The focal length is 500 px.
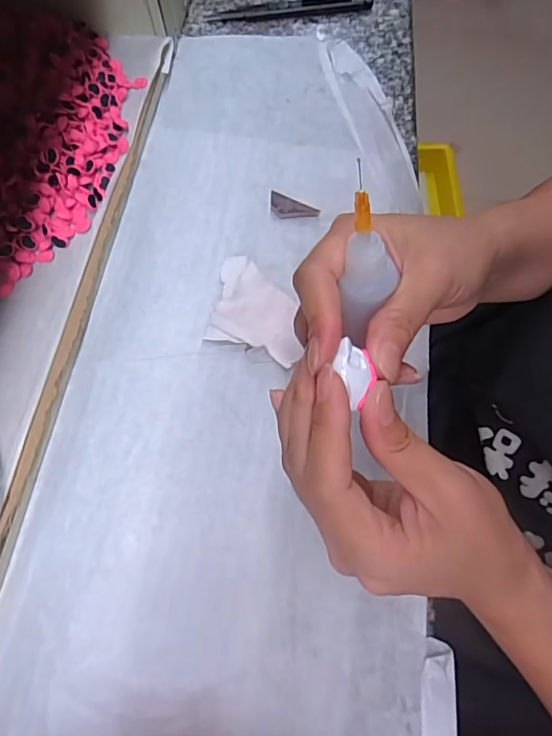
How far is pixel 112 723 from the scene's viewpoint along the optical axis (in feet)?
0.898

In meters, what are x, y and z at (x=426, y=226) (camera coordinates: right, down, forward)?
(0.067, -0.065, 0.216)

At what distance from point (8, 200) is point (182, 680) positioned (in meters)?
0.310

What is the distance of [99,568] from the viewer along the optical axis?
0.295 meters

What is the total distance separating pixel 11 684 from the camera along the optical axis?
0.279 meters

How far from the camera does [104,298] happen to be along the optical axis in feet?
1.124

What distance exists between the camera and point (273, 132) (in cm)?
39.2

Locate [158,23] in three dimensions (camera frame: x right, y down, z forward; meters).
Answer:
(-0.100, -0.294, 0.387)

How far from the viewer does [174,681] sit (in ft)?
0.909

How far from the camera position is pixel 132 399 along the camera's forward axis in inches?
12.70

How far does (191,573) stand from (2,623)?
0.339 ft

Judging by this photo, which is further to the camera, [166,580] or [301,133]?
[301,133]

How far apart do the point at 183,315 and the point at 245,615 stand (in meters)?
0.181

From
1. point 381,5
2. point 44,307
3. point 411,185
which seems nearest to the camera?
point 44,307

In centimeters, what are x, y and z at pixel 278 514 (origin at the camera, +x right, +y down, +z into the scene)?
(0.1, 8.1, 30.5)

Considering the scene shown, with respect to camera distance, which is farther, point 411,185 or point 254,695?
point 411,185

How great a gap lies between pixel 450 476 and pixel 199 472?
0.163 m

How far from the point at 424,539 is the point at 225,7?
1.638 feet

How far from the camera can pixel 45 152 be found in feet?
1.125

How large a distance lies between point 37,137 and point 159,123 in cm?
9.8

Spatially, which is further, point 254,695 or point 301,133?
point 301,133

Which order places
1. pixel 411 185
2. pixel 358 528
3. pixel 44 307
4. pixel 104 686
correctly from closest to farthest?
pixel 358 528, pixel 104 686, pixel 44 307, pixel 411 185

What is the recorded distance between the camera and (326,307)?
0.188 metres
